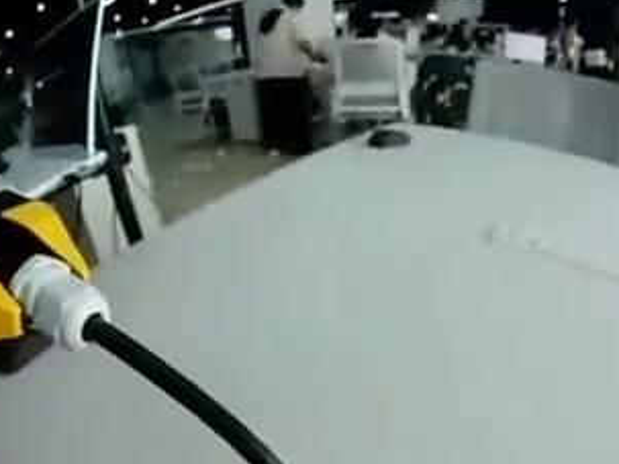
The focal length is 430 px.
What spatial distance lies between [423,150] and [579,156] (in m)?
0.41

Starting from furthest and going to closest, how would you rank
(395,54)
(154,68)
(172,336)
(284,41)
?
(154,68) > (284,41) > (395,54) > (172,336)

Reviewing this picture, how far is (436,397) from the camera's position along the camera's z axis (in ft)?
1.00

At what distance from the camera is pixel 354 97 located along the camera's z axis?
2834 mm

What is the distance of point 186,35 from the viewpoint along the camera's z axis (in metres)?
4.79

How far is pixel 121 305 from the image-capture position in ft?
1.56

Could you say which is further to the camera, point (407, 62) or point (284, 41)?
point (284, 41)

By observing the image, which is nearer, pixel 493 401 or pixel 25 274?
pixel 25 274

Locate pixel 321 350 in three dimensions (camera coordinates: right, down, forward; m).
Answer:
(0.011, 0.104, 0.369)

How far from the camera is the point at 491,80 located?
3.426 feet

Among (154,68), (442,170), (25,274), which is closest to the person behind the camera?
(25,274)

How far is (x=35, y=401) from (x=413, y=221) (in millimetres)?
519

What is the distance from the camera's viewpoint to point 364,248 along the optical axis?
53.5 centimetres

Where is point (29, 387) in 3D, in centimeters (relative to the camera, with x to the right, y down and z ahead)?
(-29.2, 14.2, 35.8)

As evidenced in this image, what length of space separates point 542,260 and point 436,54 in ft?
8.43

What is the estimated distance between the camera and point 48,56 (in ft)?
2.06

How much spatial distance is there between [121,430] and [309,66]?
3417 mm

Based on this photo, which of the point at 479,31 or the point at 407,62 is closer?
the point at 407,62

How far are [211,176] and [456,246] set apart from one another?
3.15 m

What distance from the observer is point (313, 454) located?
26.9cm

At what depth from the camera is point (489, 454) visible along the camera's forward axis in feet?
0.82

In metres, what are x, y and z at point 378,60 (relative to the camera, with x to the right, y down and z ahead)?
(0.444, -1.166, 2.713)

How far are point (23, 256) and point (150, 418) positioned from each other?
0.24 metres
